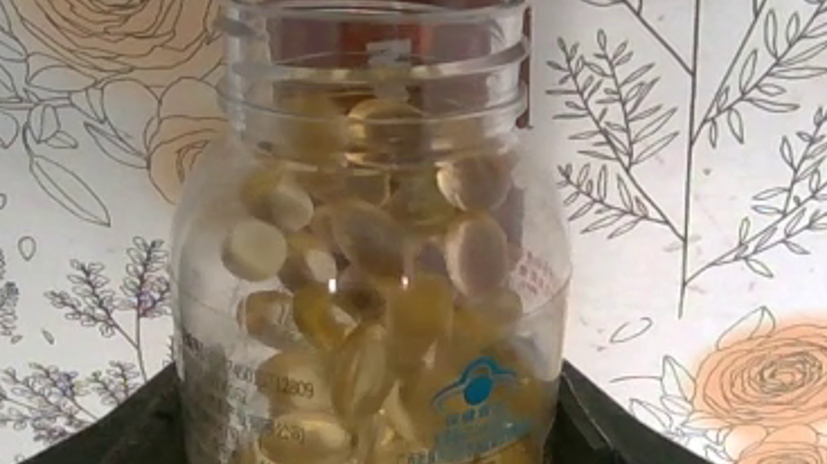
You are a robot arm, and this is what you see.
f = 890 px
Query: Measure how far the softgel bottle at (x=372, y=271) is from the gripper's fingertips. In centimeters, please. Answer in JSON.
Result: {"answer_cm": 5.6}
